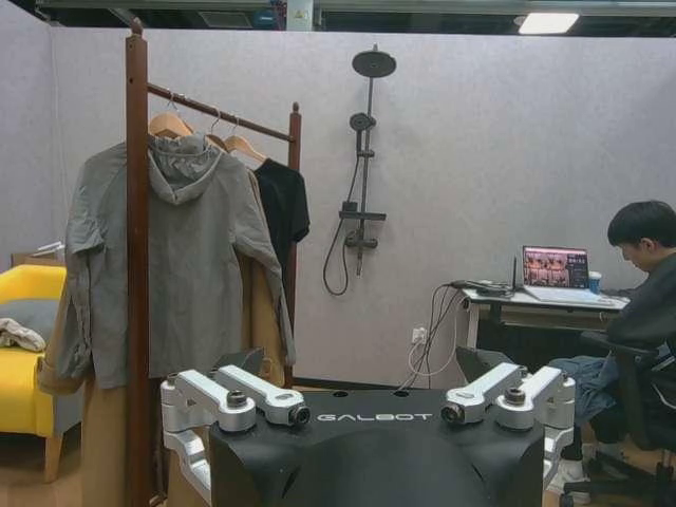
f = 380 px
The spot at pixel (211, 66) from the spot at pixel (93, 136), distance? In m, please. Just the number. 0.81
The spot at pixel (444, 340) from the spot at pixel (48, 40), distance? In m, please. Just the number. 2.79
The spot at pixel (579, 115) from the spot at pixel (217, 93), distance? In m, please. Just the number. 1.98
Let me know the depth of the spot at pixel (217, 93). In m, please. Just the number. 2.16
What distance is the spot at pixel (579, 115) from the camera at? In m, please. Just the number. 2.03
From the camera, how far is the spot at pixel (48, 40)? In m, please. Just the number. 2.13
Depth estimate for the spot at pixel (444, 340), please. In m, please. Just the number. 2.16
Does the spot at pixel (211, 66) lie beyond 3 m of the camera? Answer yes or no. No
